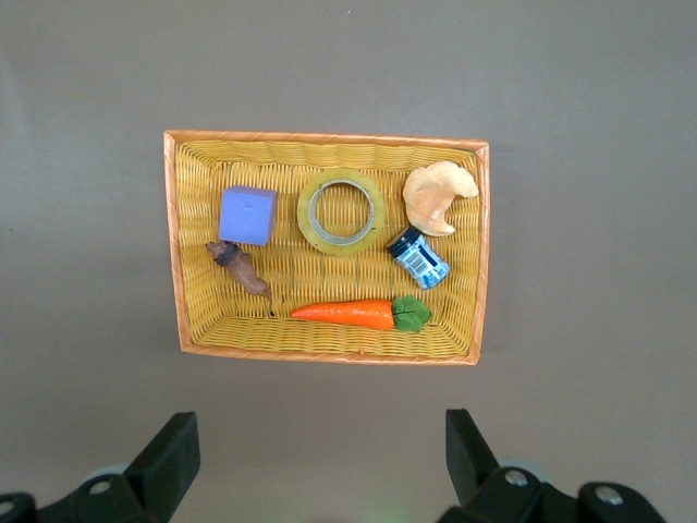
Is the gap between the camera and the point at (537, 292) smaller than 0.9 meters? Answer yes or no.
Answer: yes
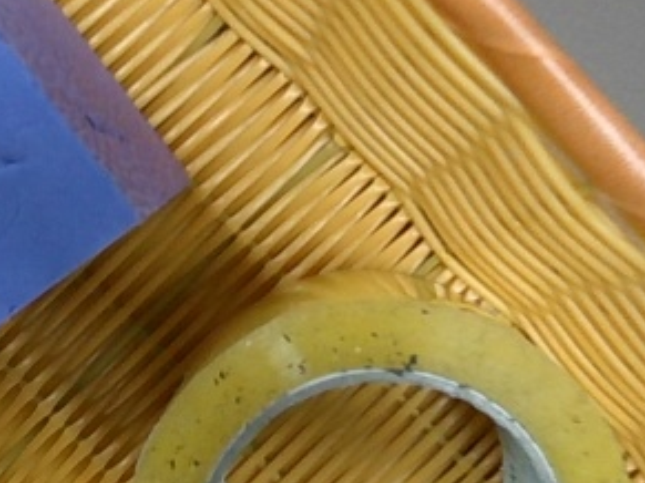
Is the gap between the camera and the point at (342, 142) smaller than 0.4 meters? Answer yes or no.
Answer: yes
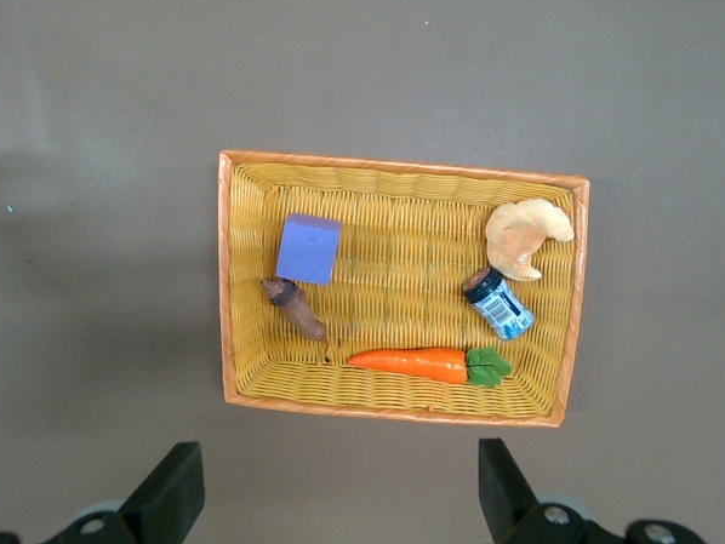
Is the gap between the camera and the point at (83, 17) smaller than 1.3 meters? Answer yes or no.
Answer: yes
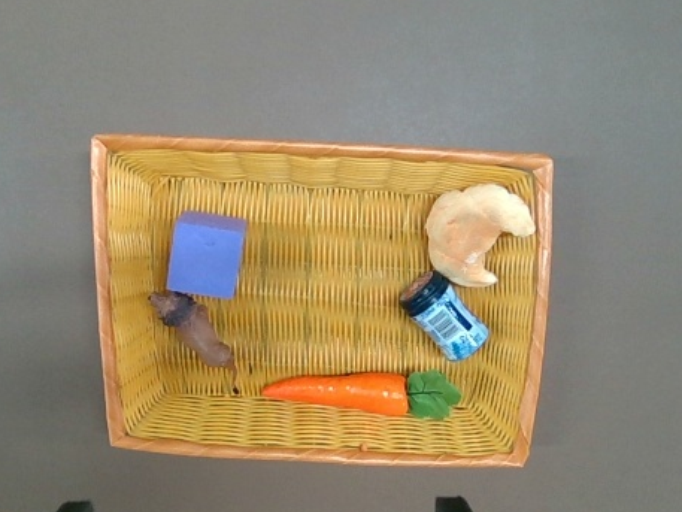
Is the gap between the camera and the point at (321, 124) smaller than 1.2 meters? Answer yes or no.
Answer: yes
